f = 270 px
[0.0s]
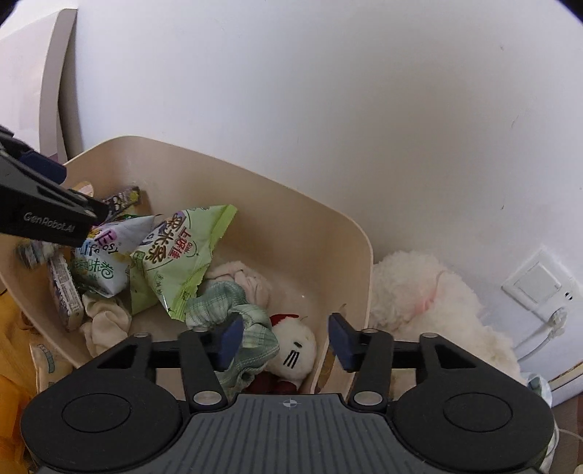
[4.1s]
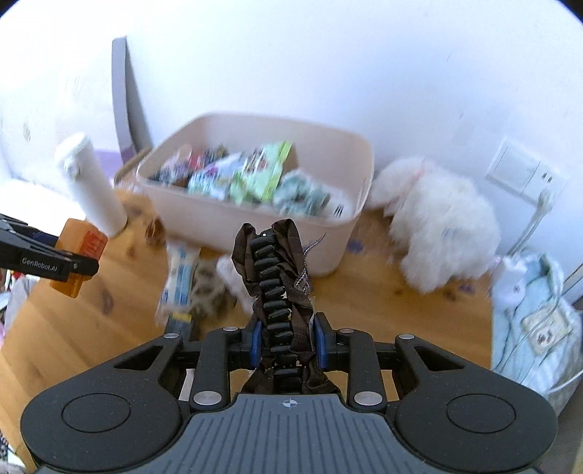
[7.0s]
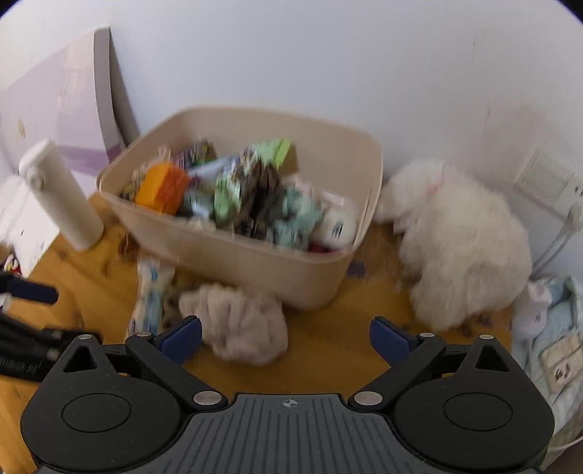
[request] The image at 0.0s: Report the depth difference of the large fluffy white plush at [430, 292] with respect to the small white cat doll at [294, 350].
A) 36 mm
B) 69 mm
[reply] A
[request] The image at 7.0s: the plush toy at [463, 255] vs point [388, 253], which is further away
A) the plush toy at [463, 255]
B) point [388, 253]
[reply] B
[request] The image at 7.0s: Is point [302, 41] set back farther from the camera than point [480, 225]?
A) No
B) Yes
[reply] B
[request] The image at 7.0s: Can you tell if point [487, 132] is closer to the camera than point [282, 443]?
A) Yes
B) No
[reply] B
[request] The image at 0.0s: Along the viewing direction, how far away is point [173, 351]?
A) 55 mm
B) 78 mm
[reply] B
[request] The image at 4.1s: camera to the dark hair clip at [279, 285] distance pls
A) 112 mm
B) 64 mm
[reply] A
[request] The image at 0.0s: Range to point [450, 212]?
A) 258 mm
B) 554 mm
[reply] A
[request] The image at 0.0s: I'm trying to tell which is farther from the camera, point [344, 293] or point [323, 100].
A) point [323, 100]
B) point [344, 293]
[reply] A
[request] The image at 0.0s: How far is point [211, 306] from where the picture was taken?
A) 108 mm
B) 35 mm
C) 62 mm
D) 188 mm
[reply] D
